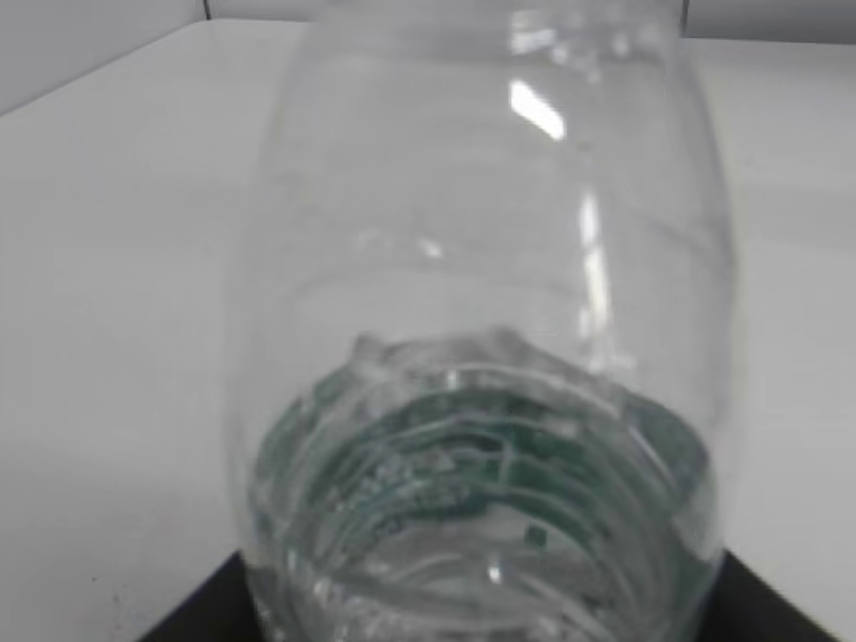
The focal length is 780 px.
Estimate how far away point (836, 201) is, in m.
0.366
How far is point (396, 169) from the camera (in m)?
0.394
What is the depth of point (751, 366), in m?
0.266
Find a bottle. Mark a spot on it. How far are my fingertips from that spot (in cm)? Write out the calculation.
Where the fingertips would meet: pixel (478, 586), depth ≈ 12.0 cm
Bottle: pixel (483, 353), depth ≈ 27.2 cm
Ahead = object depth - fingertip depth = 27.2 - 12.0 = 15.2 cm
Right of the fingertips ≈ 0.5 cm
Down from the fingertips ≈ -3.6 cm
Total distance = sqrt(ahead^2 + right^2 + down^2) = sqrt(15.2^2 + 0.5^2 + (-3.6)^2) = 15.6 cm
